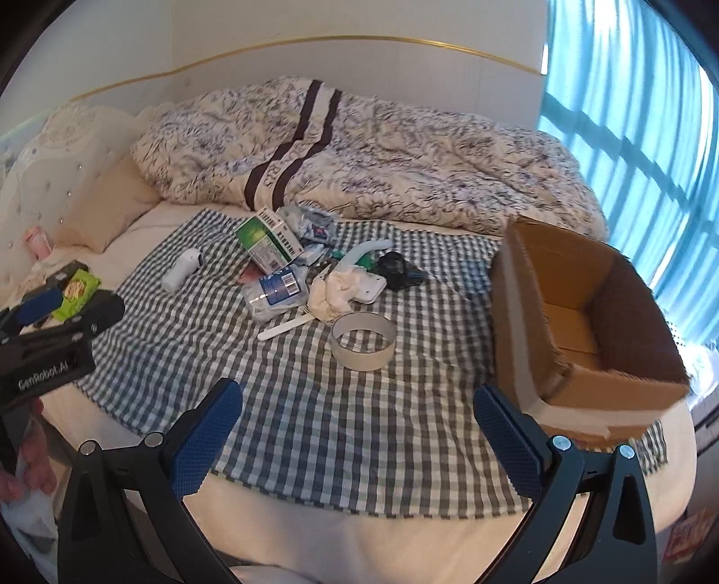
what depth is pixel (214,99) at
Answer:
around 71.6 centimeters
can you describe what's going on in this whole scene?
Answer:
a bed has a black and white checkered cloth spread over it, with a small pile of odds and ends in the middle and an open cardboard box on the right. a rumpled floral cover is bunched up at the back, and bright blue curtains hang on the right. dark gripper jaws with blue pads poke in from the bottom, and another gripper and someone's fingers show at the left edge.
distance from camera to the spot at pixel (287,325)?
Answer:
around 37.3 centimeters
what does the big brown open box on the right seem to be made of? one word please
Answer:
cardboard
Please tell me the depth of the open cardboard box at pixel (584,323) as seen from the camera.
Answer:
around 37.7 centimeters
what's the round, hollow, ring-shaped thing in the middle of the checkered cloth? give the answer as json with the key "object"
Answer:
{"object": "roll of tape"}
